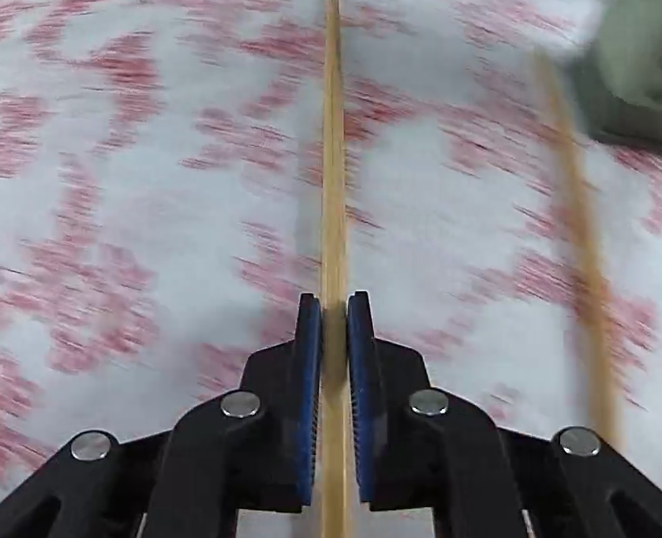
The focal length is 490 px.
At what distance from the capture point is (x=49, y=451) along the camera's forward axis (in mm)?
106

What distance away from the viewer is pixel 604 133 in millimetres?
179

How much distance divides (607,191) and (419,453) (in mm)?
143

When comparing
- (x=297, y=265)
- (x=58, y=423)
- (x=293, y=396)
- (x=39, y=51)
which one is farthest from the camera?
(x=39, y=51)

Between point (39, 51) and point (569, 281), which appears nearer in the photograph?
point (569, 281)

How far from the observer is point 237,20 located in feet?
0.614

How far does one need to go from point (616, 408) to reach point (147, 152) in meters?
0.171

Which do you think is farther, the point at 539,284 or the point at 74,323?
the point at 539,284

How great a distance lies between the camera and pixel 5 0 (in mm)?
186

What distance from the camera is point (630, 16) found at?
14.5 cm

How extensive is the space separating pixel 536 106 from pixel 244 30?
0.420 ft

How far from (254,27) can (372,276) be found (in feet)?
0.399

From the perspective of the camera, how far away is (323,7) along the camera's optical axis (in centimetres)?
19.6

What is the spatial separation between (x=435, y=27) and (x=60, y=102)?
16.6 centimetres

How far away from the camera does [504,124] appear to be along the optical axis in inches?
6.93

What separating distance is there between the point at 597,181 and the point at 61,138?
0.664 feet

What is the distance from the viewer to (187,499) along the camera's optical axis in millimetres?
60

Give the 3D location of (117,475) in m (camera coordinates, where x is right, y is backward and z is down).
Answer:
(-0.032, -0.066, 0.033)

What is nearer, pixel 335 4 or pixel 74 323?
pixel 74 323

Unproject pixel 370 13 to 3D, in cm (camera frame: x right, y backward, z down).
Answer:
(1.8, -19.7, -11.4)

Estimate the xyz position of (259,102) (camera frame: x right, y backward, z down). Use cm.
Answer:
(-2.6, -16.7, -6.0)

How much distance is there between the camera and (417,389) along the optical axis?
0.087 metres

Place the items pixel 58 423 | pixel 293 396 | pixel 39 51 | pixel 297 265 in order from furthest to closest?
pixel 39 51 > pixel 297 265 > pixel 58 423 > pixel 293 396
